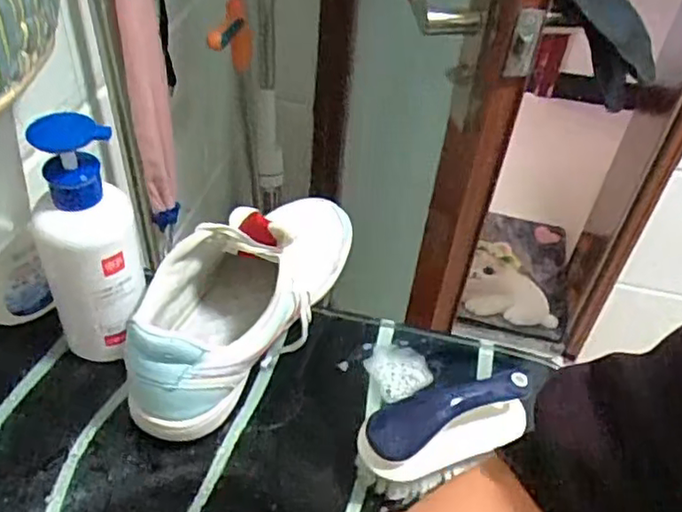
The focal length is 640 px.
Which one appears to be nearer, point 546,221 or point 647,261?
point 647,261

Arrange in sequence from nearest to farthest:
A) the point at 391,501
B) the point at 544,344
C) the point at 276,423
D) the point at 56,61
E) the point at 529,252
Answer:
1. the point at 391,501
2. the point at 276,423
3. the point at 56,61
4. the point at 544,344
5. the point at 529,252

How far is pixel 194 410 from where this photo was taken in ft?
1.528

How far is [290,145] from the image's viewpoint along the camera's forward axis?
50.42 inches

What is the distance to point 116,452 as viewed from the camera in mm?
477

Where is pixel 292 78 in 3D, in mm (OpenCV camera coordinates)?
(-88, -323, 1168)

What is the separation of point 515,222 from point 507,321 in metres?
0.372

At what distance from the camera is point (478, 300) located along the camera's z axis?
1.624 meters

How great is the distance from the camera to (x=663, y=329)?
55.63 inches

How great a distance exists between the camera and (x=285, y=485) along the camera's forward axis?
499 millimetres

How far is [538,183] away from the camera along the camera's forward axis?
5.931 feet

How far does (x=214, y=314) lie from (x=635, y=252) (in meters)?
1.009

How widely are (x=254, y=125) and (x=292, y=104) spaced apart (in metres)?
0.157

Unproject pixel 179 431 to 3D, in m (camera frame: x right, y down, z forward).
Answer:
(-0.118, 0.128, 0.469)

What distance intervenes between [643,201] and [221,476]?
1.024m

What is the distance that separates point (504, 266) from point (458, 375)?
1213 mm

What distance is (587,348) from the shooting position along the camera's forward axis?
4.793ft

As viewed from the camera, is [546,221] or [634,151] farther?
[546,221]

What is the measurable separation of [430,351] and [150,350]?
249mm

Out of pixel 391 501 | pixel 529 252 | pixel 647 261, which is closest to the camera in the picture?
pixel 391 501

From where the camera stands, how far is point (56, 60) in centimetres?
63.6

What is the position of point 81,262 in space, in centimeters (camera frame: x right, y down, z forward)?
(-18.4, 0.5, 45.6)

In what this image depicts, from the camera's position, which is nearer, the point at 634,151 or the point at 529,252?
the point at 634,151
